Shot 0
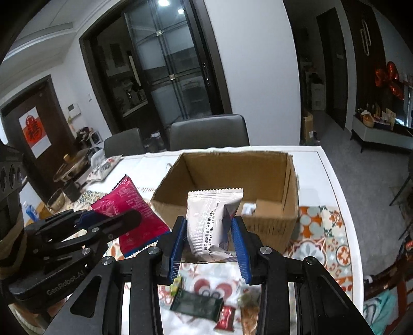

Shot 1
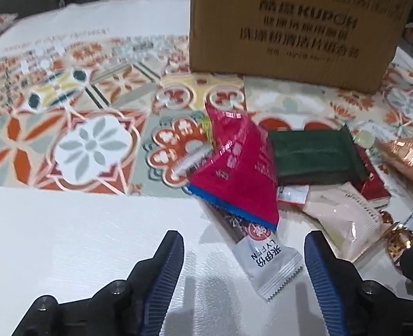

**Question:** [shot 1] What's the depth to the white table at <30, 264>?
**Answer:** 5.8 inches.

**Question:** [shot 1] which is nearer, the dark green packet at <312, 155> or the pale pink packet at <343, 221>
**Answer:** The pale pink packet.

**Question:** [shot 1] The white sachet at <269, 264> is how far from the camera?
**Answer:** 5.5 inches.

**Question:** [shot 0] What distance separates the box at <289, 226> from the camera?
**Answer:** 7.3 inches.

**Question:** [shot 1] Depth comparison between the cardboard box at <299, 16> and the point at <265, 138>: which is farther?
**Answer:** The cardboard box at <299, 16>.

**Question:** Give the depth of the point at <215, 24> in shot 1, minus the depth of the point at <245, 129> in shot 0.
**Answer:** -15.3 inches.

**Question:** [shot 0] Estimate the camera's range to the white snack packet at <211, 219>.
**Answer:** 4.3 inches.

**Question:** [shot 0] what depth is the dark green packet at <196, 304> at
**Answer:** 8.4 inches.

